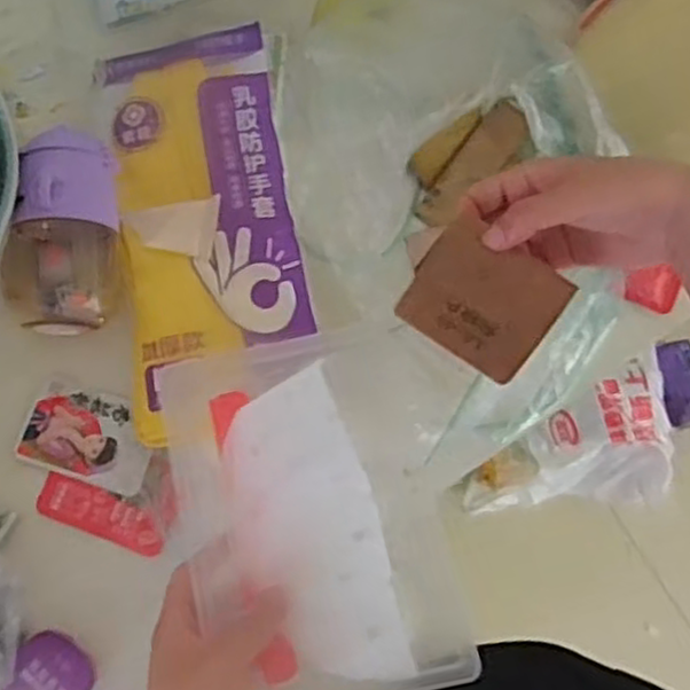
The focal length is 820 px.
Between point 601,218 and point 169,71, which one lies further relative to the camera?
point 169,71

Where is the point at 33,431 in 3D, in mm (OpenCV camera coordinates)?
(-233, 65, 591)

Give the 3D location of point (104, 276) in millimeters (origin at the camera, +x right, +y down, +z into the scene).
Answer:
(-180, -51, 591)

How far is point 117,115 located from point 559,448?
862mm

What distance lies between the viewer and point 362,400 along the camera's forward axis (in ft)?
2.065

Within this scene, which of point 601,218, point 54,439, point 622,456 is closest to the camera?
point 601,218

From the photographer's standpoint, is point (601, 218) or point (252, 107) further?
point (252, 107)

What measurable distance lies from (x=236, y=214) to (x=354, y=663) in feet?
1.103

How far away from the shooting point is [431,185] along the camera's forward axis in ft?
2.229

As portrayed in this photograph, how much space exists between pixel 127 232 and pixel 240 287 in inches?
3.81

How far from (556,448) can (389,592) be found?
897mm

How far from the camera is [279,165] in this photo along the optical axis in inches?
24.77

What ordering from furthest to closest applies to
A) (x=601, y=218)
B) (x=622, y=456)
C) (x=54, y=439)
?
(x=622, y=456) > (x=54, y=439) > (x=601, y=218)

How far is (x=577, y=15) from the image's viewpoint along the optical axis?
70.8cm

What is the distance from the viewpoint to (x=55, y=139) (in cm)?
56.2

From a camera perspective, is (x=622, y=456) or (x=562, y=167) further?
(x=622, y=456)

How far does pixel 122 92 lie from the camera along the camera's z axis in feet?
2.040

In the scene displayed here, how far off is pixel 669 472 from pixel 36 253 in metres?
1.026

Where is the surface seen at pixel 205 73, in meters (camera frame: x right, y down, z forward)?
(-0.110, -0.214, 0.625)

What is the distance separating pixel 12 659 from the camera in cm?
52.0

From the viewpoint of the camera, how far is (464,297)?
46.0 cm

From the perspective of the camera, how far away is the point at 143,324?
589 mm

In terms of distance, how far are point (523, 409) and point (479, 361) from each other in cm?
18.4
